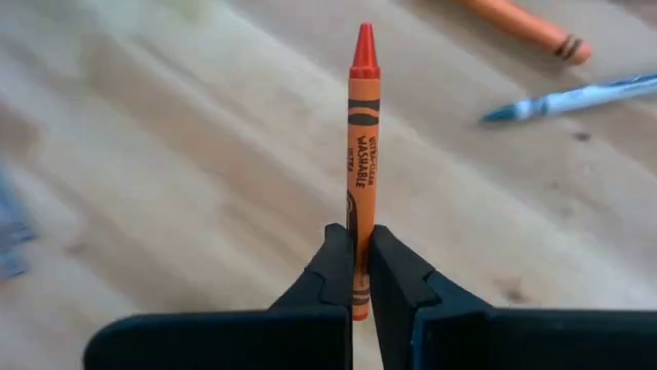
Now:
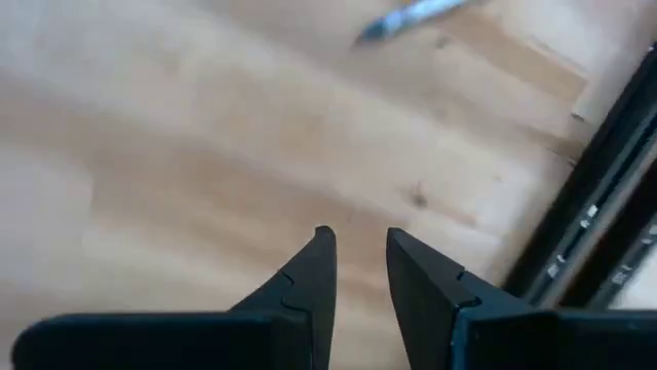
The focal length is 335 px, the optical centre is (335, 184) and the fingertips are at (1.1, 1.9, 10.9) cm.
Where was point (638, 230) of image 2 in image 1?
out of view
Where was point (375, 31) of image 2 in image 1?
[505, 114]
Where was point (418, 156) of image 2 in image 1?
[525, 250]
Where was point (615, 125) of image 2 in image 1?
out of view
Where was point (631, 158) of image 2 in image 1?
out of view
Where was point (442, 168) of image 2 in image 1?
[552, 270]
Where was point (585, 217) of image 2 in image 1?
out of view
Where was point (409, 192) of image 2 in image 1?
[506, 286]
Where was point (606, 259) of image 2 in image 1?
out of view
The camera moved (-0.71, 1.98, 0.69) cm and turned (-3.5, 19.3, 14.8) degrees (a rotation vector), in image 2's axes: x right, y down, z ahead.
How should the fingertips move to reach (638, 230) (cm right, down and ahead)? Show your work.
Match in image 1: out of view, so can't triangulate
Estimated depth: about 22.0 cm
Right of the camera: about 20.1 cm
Down from the camera: about 3.1 cm
From the fingertips = (right, down, depth) - fingertips = (20.1, 3.1, 22.0) - (1.1, 1.9, 10.9) = (19.0, 1.2, 11.1) cm
Between the fingers? no
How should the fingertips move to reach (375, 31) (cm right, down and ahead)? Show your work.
Match in image 1: (505, 114)
Lens distortion: small
With the camera's turn undone = (505, 114) rotated by (3.5, -19.3, -14.8) degrees = (359, 76)
Shift in y = 76 - 31 = 45 px
Pixels from centre = 76 - 184 = -108 px
Depth = (focal length * move down - pixels from centre * move ahead) / shift = (335 * 1.98 - (-108) * 0.69) / 45 = (663.3 - (-74.52)) / 45 = 737.82 / 45 = 16.4 cm
Right of the camera = (x - centre x) * depth / focal length = (375 - 335) * 16.4 / 335 = 2.0 cm
Down from the camera = (y - centre y) * depth / focal length = (31 - 184) * 16.4 / 335 = -7.5 cm
From the fingertips = (right, down, depth) - fingertips = (2.0, -7.5, 16.4) - (1.1, 1.9, 10.9) = (0.9, -9.4, 5.5) cm
Between the fingers? no
